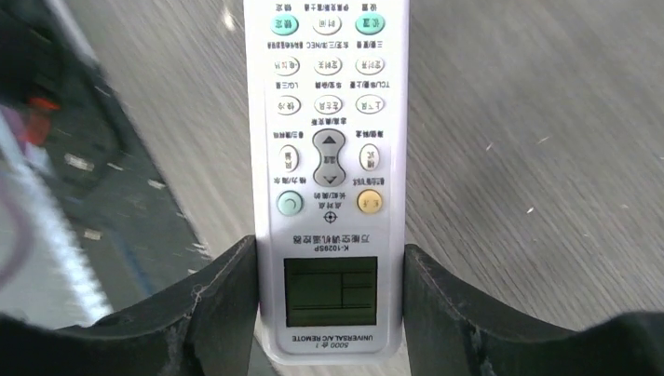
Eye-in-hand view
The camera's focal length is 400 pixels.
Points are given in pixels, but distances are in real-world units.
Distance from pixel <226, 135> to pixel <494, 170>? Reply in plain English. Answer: The real-world distance between pixel <494, 170> and pixel <226, 135> is approximately 15.4 cm.
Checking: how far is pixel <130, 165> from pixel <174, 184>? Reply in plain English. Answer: Measured point to point, pixel <130, 165> and pixel <174, 184> are 4.0 cm apart.
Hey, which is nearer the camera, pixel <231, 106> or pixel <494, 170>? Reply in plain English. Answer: Comparing pixel <231, 106> with pixel <494, 170>, the nearer to the camera is pixel <494, 170>.
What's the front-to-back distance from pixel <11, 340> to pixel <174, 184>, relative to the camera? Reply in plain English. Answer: The additional distance from the camera to pixel <174, 184>, beyond pixel <11, 340>, is 22.9 cm.
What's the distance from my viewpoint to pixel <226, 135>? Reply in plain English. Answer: From where the picture was taken, pixel <226, 135> is about 24.8 cm away.
